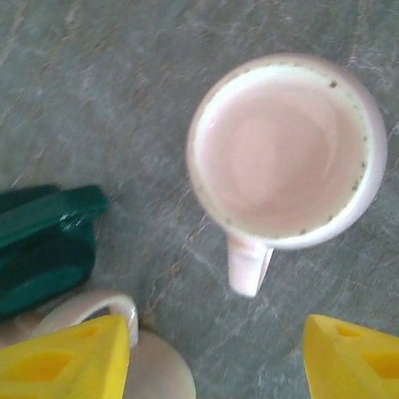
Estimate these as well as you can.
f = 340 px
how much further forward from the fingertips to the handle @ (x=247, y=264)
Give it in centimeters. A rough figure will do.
3
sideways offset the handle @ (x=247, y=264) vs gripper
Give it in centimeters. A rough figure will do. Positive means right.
1
